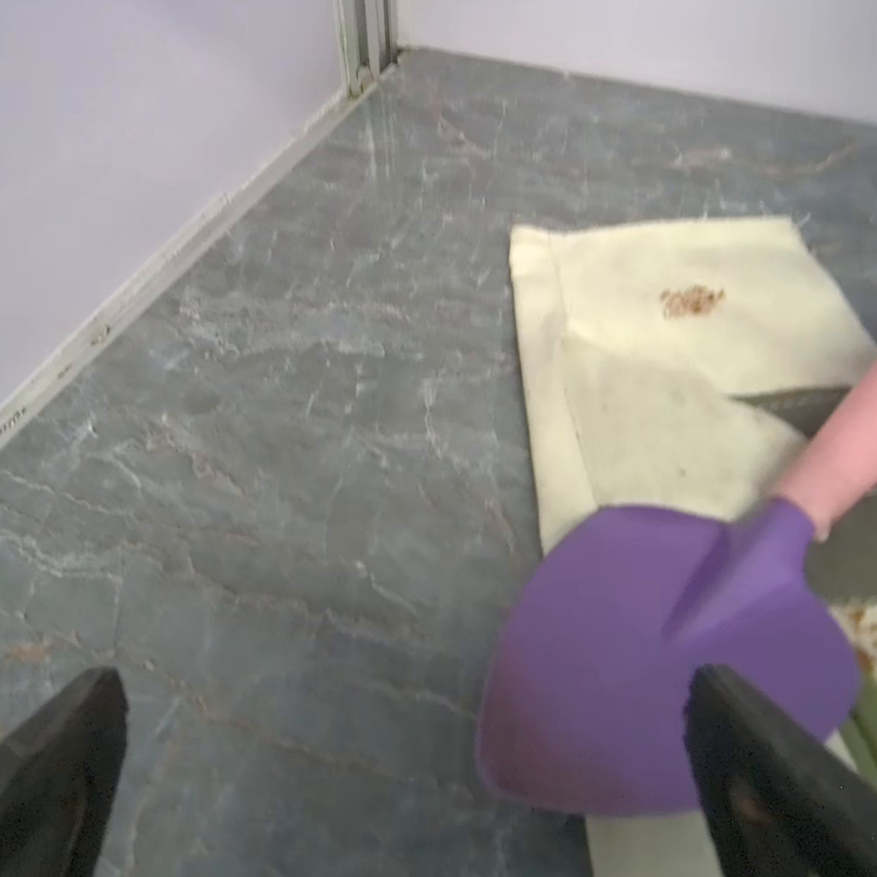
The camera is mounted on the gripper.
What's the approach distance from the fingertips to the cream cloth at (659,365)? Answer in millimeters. ~132 mm
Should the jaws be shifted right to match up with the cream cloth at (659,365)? yep
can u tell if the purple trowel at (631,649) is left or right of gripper right
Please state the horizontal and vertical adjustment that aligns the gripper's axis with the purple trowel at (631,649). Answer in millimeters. 60 mm to the right; 36 mm down
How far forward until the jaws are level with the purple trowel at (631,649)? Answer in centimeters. ~4 cm
